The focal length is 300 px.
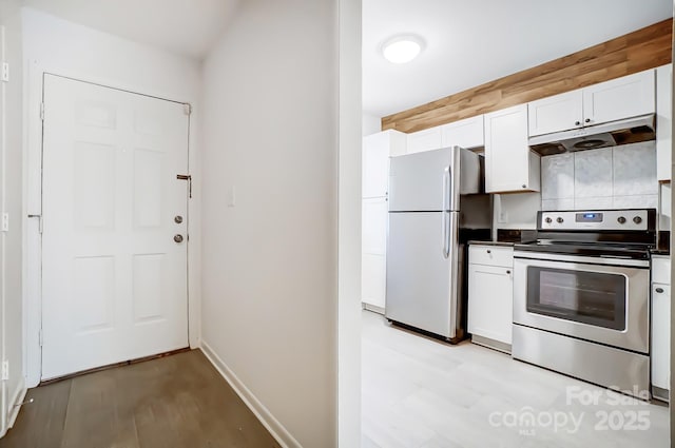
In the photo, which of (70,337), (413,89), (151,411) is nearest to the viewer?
(151,411)

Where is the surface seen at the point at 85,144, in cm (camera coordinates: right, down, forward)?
(-182, -57, 218)

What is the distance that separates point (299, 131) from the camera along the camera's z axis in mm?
1370

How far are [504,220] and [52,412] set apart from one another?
150 inches

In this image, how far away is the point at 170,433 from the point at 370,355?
1500 mm

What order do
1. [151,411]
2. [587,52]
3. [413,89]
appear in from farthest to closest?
1. [413,89]
2. [587,52]
3. [151,411]

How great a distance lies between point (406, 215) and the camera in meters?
3.12

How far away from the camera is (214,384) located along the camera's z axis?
2.03 metres

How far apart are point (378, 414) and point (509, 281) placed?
1.62m

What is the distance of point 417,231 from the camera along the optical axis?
3016 mm

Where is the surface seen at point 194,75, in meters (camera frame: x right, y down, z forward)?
(-1.25, -1.30, 2.64)

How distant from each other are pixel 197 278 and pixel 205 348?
0.59m

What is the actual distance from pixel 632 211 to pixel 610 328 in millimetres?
937

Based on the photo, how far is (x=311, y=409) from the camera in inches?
50.6

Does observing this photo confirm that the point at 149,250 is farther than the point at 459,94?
No

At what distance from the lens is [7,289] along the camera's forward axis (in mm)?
1590

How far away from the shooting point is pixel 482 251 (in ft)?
9.05

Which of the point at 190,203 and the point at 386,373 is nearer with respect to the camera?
the point at 386,373

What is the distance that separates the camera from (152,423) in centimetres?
162

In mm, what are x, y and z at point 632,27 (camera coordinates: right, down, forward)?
(2215, -1474, 2262)

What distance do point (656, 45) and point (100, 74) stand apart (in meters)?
4.11

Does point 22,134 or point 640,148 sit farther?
point 640,148

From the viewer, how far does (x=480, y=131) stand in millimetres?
3080
